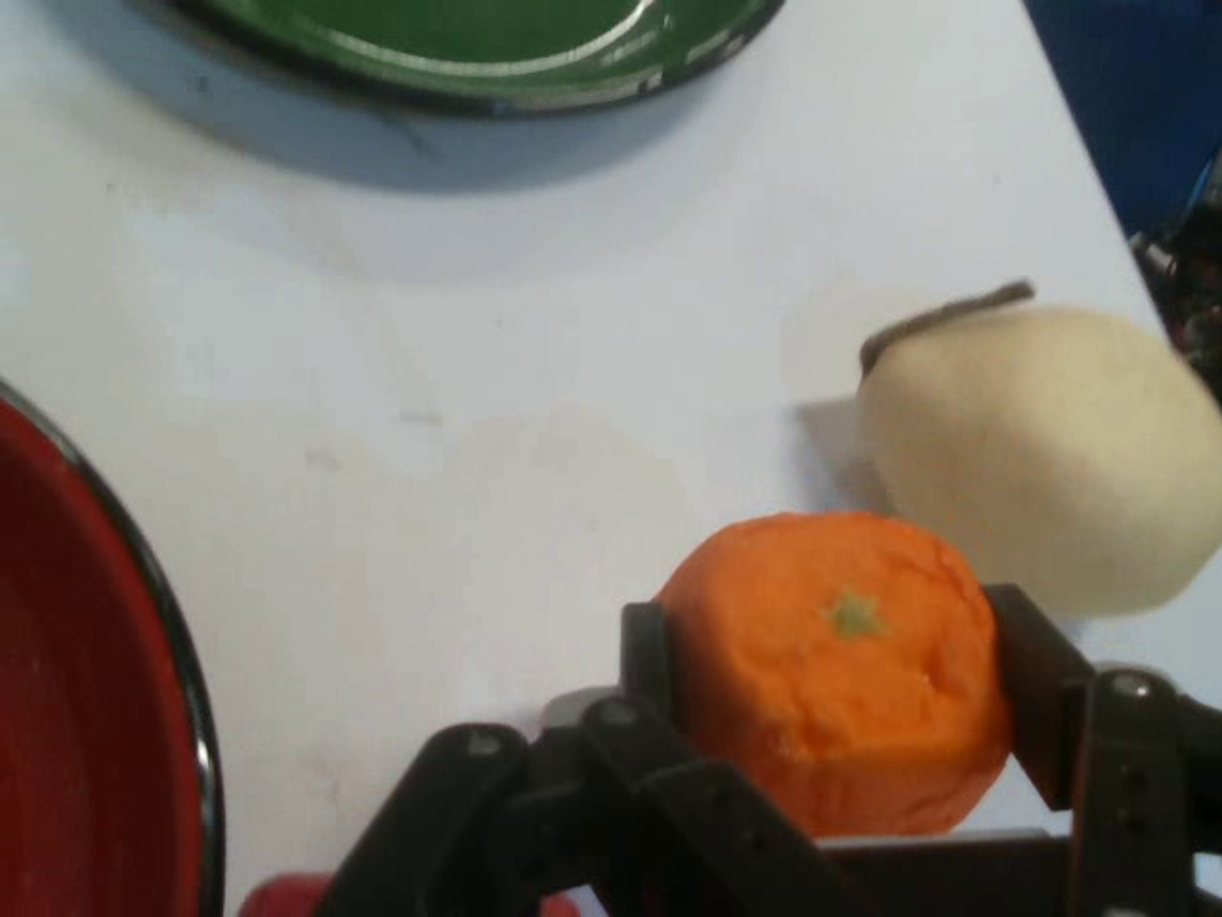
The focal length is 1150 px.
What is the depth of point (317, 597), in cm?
25.7
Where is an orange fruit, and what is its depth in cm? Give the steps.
Location: (841, 660)
Endpoints: (650, 675), (999, 675)
Apparent span = 999 - 650 = 349 px
True span ~ 4.9 cm
Depth = focal length * true span / apparent span = 1150 * 4.9 / 349 = 16.1 cm
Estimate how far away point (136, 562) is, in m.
0.214
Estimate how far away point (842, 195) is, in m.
0.350
